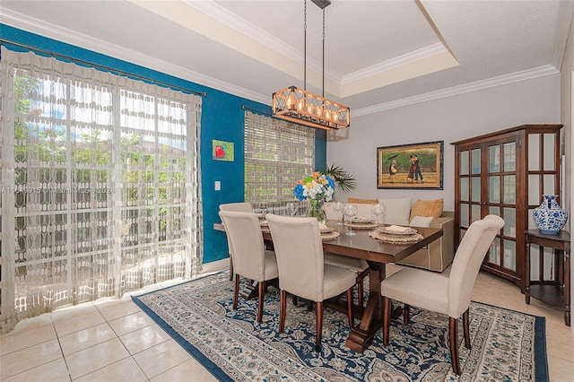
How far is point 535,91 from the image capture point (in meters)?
3.49

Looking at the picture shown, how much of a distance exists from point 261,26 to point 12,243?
3.15m

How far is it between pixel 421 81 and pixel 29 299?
5.02 metres

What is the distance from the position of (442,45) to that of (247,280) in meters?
3.81

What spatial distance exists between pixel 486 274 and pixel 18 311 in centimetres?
508

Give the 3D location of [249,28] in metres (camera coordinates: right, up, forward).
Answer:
(-0.42, 1.82, 3.08)

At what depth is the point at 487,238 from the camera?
1.71 m

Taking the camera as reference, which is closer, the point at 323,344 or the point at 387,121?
the point at 323,344

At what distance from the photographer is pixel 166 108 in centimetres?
331

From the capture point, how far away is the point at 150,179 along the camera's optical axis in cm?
317

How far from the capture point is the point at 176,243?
3422 millimetres

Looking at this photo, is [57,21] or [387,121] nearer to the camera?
[57,21]

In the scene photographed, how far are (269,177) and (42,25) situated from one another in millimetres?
3156

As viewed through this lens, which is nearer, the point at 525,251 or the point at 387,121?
the point at 525,251

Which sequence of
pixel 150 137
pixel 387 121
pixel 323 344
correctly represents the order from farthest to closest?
pixel 387 121 > pixel 150 137 > pixel 323 344

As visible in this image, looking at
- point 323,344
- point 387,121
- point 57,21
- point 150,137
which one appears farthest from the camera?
point 387,121

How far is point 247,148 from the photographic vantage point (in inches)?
170

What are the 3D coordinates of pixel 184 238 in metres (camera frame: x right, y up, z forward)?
(-1.31, -0.61, 3.52)

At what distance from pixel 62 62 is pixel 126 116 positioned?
0.67 m

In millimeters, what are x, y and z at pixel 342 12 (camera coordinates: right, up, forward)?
(564, 1830, 2816)

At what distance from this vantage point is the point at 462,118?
4090 millimetres

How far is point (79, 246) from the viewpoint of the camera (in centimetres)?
268

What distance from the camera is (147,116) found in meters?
3.15
